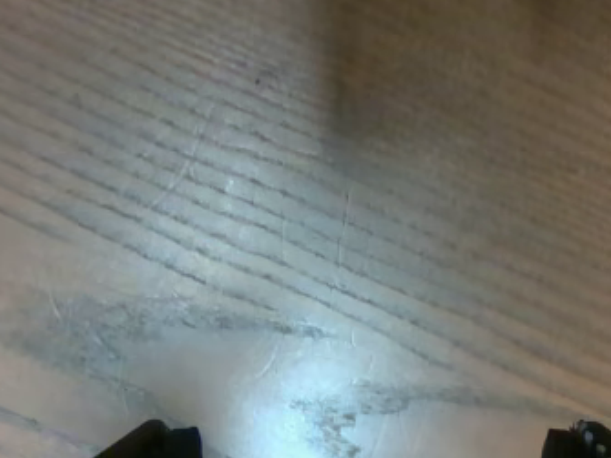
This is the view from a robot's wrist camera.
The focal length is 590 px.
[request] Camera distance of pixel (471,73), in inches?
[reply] about 7 in
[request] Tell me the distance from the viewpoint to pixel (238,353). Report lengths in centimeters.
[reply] about 21 cm
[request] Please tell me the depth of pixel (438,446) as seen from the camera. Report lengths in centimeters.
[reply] about 21 cm
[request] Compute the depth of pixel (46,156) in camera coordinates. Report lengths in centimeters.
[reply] about 19 cm
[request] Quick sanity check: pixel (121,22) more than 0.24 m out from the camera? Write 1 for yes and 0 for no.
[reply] 0
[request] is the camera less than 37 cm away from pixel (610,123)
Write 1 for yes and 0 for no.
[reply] 1
